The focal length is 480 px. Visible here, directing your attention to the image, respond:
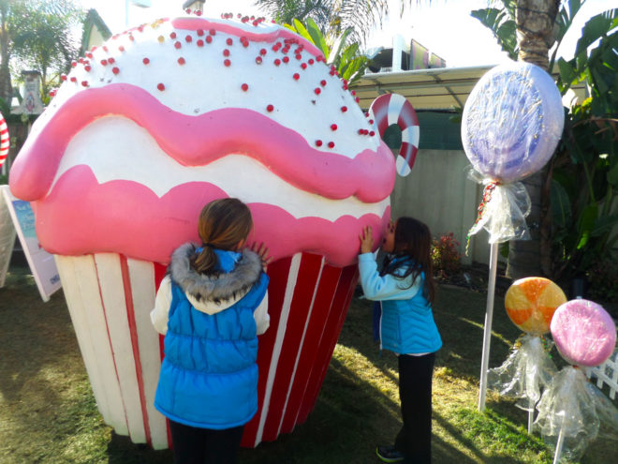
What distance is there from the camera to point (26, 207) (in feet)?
13.7

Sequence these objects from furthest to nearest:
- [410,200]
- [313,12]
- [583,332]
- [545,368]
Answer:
[313,12]
[410,200]
[545,368]
[583,332]

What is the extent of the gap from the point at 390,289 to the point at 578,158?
446 centimetres

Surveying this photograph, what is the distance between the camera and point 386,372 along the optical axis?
148 inches

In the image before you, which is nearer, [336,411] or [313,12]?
[336,411]

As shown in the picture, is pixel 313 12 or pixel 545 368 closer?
pixel 545 368

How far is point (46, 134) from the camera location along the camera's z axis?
2018 millimetres

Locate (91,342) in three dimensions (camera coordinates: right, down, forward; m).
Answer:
(-1.04, 0.53, 2.31)

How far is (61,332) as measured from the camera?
4262 millimetres

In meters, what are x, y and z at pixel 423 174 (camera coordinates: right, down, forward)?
(1.91, -0.95, 8.05)

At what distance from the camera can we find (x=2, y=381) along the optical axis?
335cm

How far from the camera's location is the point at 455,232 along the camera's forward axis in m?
7.76

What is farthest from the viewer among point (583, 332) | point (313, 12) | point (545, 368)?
point (313, 12)

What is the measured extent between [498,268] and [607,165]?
2.11 m

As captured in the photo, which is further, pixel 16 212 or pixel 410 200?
pixel 410 200

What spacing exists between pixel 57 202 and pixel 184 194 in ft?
1.77

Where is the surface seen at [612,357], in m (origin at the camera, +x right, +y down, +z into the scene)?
(1.94, 0.80, 3.08)

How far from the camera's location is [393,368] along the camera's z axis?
3822mm

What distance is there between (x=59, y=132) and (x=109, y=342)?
3.15 ft

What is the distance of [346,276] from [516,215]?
1.24 metres

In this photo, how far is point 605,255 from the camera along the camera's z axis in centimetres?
628

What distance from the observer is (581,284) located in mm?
3273

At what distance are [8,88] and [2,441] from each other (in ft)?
57.0
